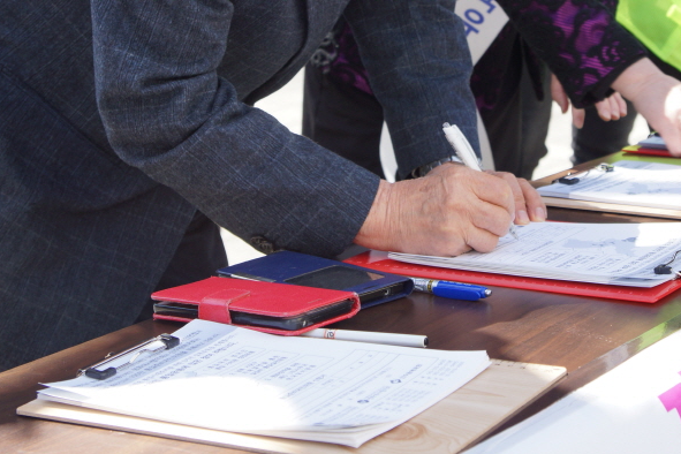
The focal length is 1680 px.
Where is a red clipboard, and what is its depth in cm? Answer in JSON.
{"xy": [547, 285], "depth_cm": 123.0}
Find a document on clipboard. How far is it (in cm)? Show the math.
Pixel: (272, 385)
Edges: (48, 385), (474, 377)
Size in pixels = √((474 − 48)² + (385 − 377)²) = 426 px
True size ≈ 26.4 cm
Depth = focal length × true size / size in pixels = 1680 × 26.4 / 426 = 104.1 cm
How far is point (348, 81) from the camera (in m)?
1.807
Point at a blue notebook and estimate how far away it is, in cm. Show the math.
Pixel: (323, 275)
Edges: (221, 269), (413, 288)
Size in pixels = √((413 − 221)² + (288 − 269)²) = 193 px
True size ≈ 13.9 cm
Depth = focal length × true size / size in pixels = 1680 × 13.9 / 193 = 121.0 cm
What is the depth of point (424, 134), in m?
1.480
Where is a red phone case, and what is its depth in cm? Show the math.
Pixel: (252, 301)
Edges: (151, 296), (360, 305)
Size in pixels = √((360 − 151)² + (305 − 296)²) = 209 px
True size ≈ 14.3 cm
Depth = focal length × true size / size in pixels = 1680 × 14.3 / 209 = 114.9 cm
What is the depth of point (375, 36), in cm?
151.5
